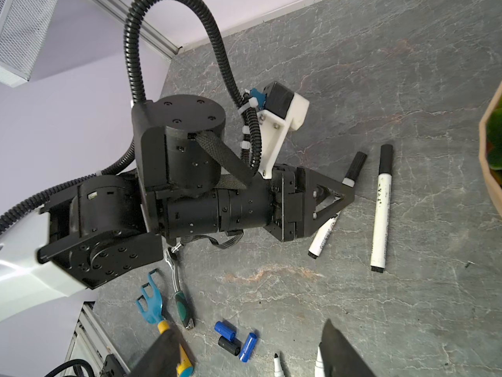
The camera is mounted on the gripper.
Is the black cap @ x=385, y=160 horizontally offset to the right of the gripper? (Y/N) Y.
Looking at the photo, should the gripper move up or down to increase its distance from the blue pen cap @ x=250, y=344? Up.
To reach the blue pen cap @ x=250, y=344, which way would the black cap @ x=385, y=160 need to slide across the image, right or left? Left.
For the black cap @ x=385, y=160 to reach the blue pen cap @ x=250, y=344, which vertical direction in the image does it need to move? Down.
